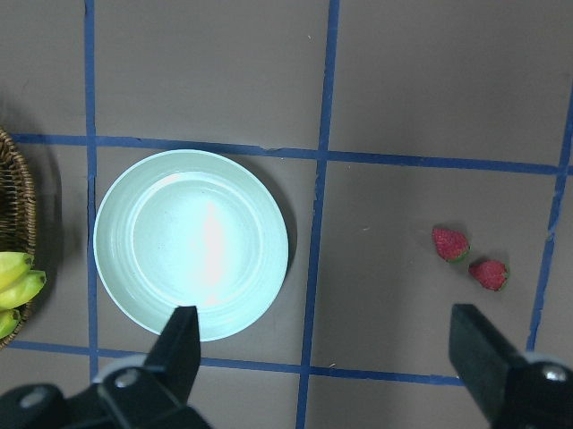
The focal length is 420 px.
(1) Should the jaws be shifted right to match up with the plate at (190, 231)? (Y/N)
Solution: N.
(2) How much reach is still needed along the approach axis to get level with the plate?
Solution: Around 27.0 cm.
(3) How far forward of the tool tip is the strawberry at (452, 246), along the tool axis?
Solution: Around 24.5 cm.
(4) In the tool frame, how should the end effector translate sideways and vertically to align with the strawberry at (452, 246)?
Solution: Right: 13.6 cm, down: 4.4 cm.
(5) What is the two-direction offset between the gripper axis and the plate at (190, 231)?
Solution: Left: 12.5 cm, down: 3.8 cm.
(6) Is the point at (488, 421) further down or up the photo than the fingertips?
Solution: Down.
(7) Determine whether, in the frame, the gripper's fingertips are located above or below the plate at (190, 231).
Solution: Below.
